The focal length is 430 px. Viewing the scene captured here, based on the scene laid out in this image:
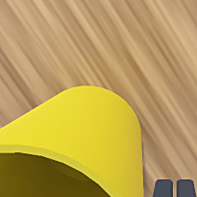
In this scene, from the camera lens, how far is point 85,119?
0.642ft

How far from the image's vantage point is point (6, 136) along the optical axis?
168 millimetres

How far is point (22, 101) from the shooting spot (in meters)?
0.27

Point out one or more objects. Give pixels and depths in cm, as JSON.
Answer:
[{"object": "cup", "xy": [35, 196], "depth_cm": 25.3}]

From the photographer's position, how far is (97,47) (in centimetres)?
25.1
